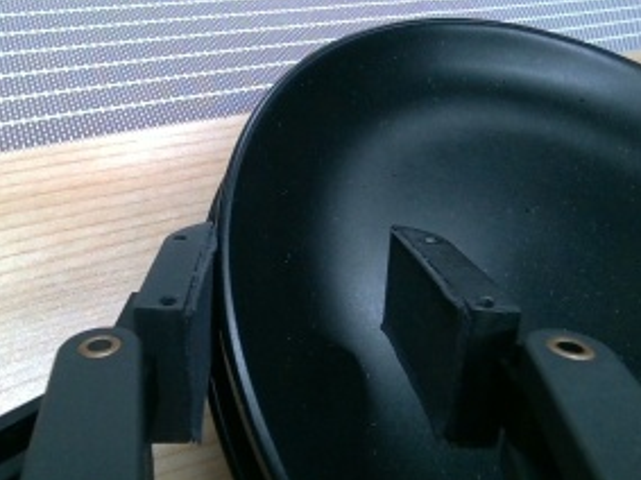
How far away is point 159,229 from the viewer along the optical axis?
156 millimetres

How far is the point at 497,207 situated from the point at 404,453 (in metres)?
0.105

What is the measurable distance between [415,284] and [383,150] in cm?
8.6

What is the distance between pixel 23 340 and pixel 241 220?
2.92 inches

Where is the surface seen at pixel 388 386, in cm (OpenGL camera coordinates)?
(1.6, -3.5, -12.1)

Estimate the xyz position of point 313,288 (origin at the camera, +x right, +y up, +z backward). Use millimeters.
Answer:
(-2, -12, -126)

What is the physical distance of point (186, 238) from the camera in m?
0.092

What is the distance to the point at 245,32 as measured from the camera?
0.227m

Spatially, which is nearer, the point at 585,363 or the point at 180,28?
the point at 585,363

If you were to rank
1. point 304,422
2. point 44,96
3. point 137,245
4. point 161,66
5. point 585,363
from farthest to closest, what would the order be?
point 161,66
point 44,96
point 137,245
point 304,422
point 585,363

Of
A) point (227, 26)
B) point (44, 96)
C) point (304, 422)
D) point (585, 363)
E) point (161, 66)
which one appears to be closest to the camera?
point (585, 363)

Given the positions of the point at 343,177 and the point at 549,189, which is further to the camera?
the point at 549,189

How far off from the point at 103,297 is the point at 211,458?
0.055 metres

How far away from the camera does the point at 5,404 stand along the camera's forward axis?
0.116 meters

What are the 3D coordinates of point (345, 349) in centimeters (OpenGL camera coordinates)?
(0.6, -2.7, -12.1)

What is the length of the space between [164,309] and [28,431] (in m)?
0.024

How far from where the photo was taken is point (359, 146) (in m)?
0.164

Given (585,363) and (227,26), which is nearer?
(585,363)

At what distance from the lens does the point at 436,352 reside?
83 millimetres

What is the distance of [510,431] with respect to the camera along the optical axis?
0.240 ft

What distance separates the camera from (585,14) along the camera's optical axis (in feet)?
1.084

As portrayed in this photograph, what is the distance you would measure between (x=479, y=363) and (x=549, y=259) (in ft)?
0.395

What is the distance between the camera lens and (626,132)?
0.652 ft
